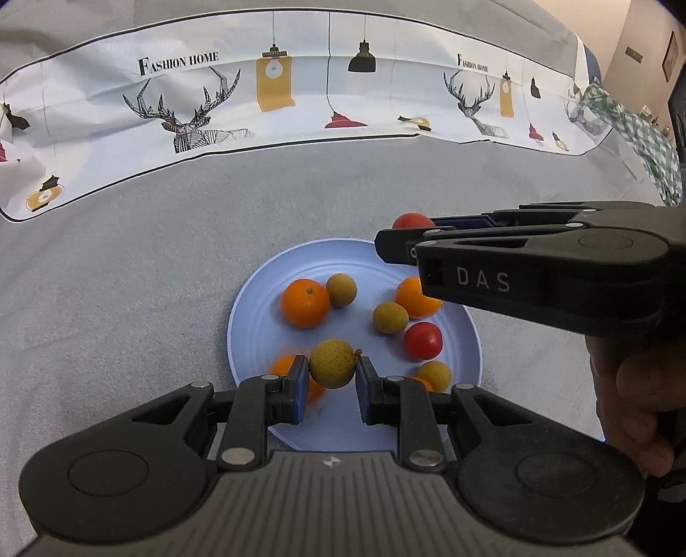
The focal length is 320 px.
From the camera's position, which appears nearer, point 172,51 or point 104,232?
point 104,232

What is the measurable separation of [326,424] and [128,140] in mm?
476

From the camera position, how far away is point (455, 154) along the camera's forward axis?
498 mm

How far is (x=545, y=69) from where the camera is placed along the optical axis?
65.5 centimetres

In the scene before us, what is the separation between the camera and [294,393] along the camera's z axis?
10.1 cm

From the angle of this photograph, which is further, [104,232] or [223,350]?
[104,232]

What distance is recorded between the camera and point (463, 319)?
26.2 centimetres

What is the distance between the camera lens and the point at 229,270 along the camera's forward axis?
11.18 inches

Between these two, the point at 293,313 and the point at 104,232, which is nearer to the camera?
the point at 293,313

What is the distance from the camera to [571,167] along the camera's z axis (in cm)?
63.6

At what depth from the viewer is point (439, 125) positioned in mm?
548

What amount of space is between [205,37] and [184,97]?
10.4cm

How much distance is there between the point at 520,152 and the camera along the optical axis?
0.597 meters

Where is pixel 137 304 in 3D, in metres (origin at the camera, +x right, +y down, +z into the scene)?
(-0.173, 0.016, 0.242)

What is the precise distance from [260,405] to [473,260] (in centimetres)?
7.7

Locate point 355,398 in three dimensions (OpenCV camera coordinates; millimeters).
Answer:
(16, 82, 222)

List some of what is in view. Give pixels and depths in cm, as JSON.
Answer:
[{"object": "large orange citrus", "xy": [305, 302], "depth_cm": 24.1}, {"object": "loose red tomato", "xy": [422, 339], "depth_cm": 24.3}, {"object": "round pale-blue plate", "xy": [257, 300], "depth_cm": 25.1}, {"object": "small yellow-green fruit", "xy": [341, 290], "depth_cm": 26.2}]

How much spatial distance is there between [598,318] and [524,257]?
1.06 inches
